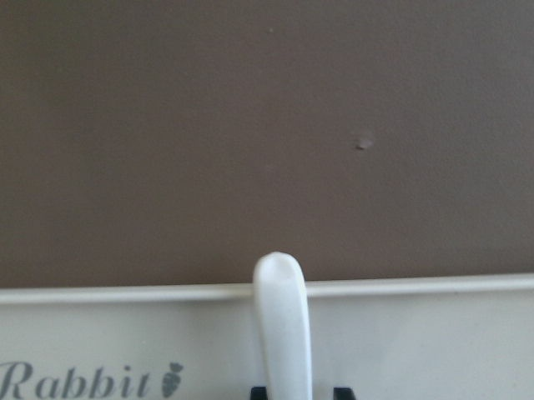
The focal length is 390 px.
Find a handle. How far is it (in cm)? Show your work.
Pixel: (280, 299)
Edges: (261, 329), (309, 324)
Size in pixels = sqrt((309 - 261)^2 + (329 - 324)^2) = 48 px
True size ≈ 1.6 cm
Depth = focal length * true size / size in pixels = 390 * 1.6 / 48 = 13.0 cm
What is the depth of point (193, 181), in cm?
14.1
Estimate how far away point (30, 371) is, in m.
0.157
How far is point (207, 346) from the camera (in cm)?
15.4
